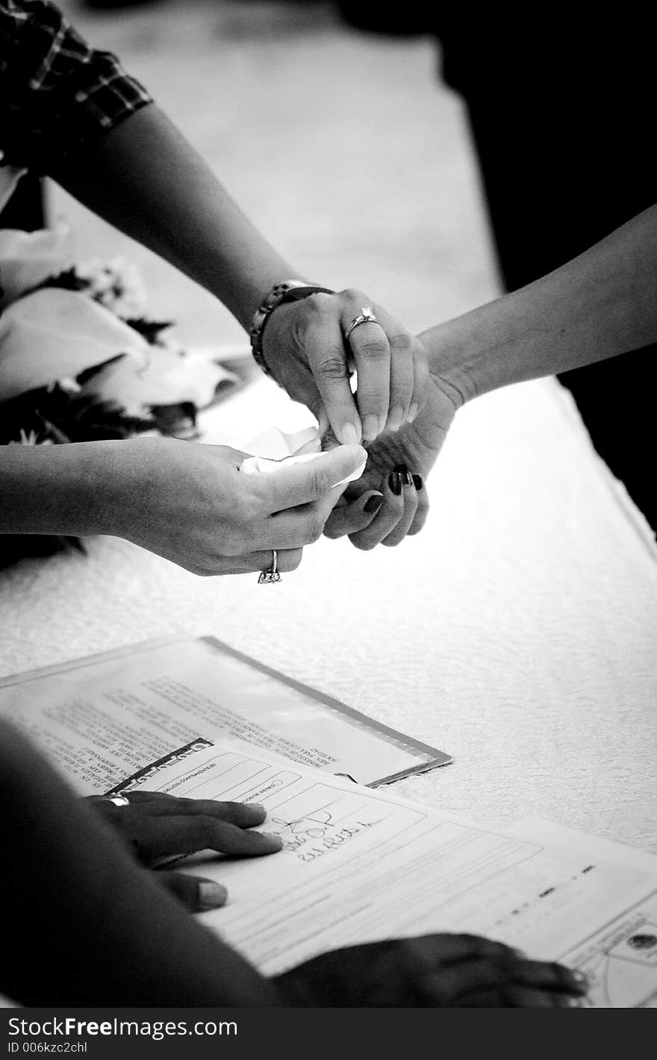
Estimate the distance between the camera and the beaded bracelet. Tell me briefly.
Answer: Close to 114.0 cm.
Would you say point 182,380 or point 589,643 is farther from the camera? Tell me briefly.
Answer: Point 182,380, by depth.
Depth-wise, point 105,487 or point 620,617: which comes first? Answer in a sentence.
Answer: Point 105,487 is in front.
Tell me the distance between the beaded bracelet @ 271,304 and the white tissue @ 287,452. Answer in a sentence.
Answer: It comes to 14.3 cm.
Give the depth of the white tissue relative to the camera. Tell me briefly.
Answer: Estimated at 104.1 cm.
